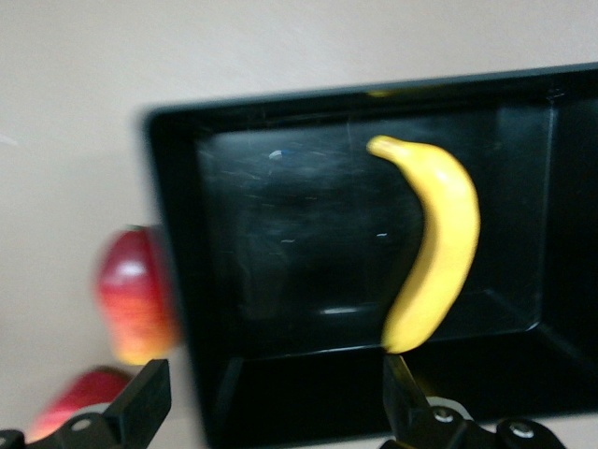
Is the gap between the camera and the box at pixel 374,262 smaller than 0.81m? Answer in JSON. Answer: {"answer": true}
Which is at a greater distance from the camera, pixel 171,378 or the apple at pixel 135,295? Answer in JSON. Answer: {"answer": "pixel 171,378"}
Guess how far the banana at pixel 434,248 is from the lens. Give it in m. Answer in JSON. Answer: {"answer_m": 0.30}
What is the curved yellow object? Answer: It is a banana.
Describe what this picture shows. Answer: A yellow banana lies in a black bin on a pale surface, with two red and yellow fruits beside the bin and black gripper fingers at the bottom edge.
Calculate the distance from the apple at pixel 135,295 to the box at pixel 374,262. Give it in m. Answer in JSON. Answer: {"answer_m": 0.20}
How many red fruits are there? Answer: Two
